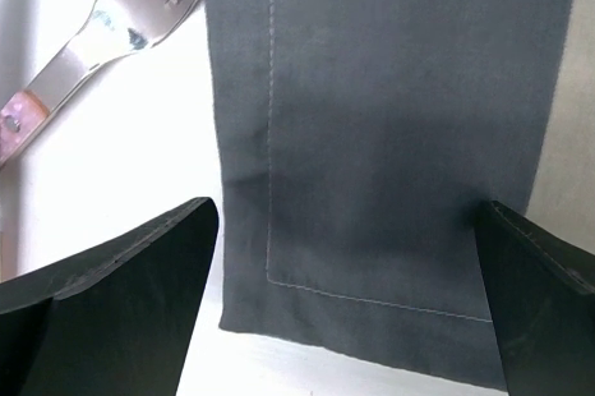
Which half of the photo should I crop off to keep the fork at (124, 24), left or right?
=> Right
Suppose a hand presses on the camera-view right side of the fork at (124, 24) and shoves it sideways; will the fork at (124, 24) go toward the gripper or away from the gripper?
=> Away from the gripper
